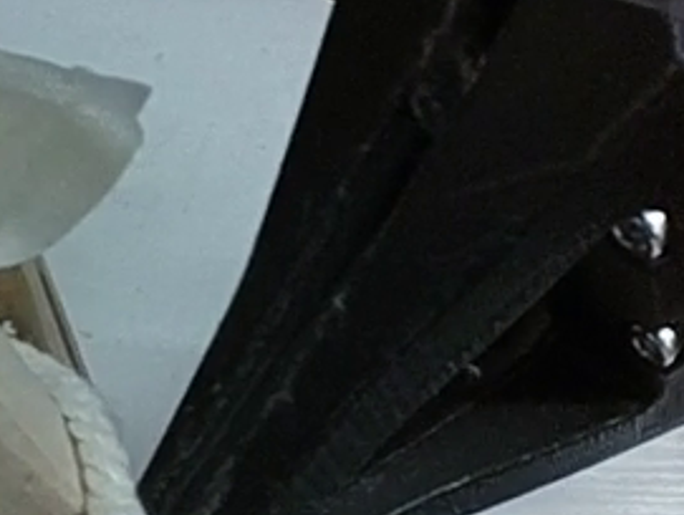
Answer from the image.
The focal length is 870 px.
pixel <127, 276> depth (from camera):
11.2 in
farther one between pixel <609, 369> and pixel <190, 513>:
Pixel <609, 369>
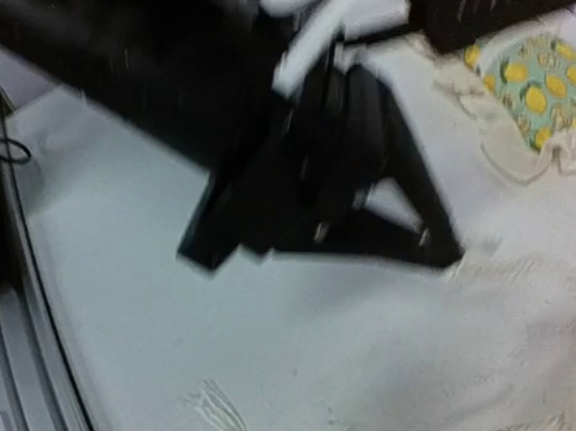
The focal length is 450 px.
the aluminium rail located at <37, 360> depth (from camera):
10.7 in
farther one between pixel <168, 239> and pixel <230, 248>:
Pixel <168, 239>
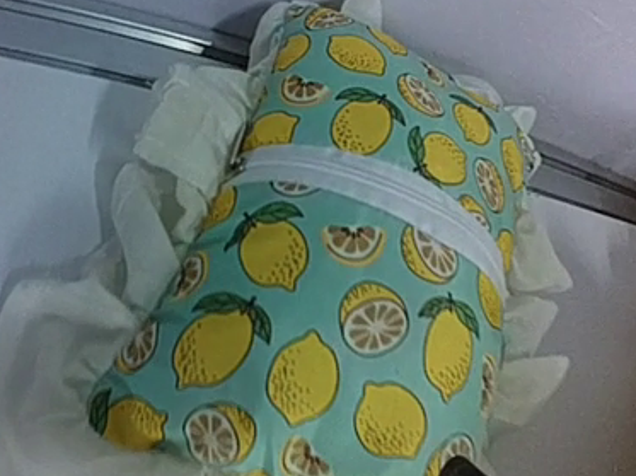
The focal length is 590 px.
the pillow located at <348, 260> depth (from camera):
6.5 in
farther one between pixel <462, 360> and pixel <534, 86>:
Pixel <534, 86>
